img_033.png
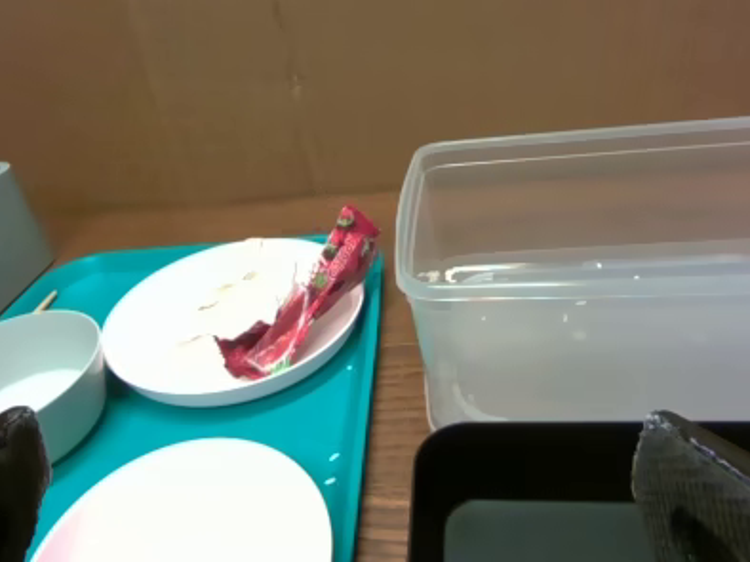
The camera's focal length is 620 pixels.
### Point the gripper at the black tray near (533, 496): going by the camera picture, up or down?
down

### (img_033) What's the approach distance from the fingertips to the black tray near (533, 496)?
13.6 centimeters

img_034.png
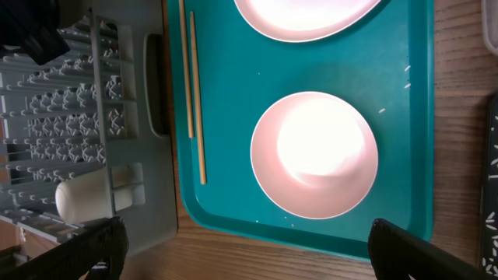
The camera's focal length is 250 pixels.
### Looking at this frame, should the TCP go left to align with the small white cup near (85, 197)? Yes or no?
yes

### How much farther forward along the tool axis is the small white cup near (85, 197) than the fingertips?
19.0 centimeters

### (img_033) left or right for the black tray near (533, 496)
right

